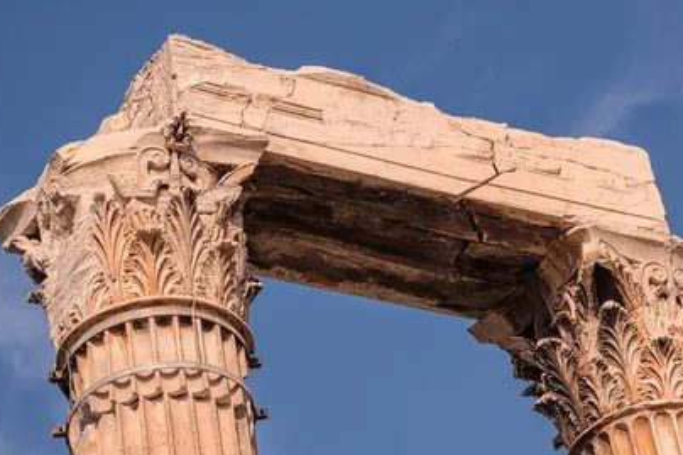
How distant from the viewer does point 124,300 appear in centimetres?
2163

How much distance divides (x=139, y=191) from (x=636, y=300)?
19.3 ft

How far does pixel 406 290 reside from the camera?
2639 centimetres

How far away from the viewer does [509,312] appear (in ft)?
87.1

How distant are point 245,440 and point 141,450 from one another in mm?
1096

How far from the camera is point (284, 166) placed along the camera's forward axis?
936 inches

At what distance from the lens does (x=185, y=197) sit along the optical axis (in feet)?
73.6

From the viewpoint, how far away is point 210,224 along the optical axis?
22.5 metres

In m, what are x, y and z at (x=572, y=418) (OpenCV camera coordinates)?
(2.49, 2.06, 25.41)

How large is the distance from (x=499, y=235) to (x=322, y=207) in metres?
2.05

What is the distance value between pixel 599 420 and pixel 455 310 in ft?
8.61

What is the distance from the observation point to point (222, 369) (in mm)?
21378

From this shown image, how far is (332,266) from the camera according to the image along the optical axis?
25.8 metres

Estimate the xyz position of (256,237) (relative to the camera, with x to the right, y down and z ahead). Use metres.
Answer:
(-0.90, 0.11, 24.95)

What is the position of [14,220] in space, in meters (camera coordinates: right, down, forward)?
(-3.27, -0.07, 23.63)

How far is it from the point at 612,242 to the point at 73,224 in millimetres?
6049

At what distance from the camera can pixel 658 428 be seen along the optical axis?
24559mm

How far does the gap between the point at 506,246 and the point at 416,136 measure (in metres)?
1.61
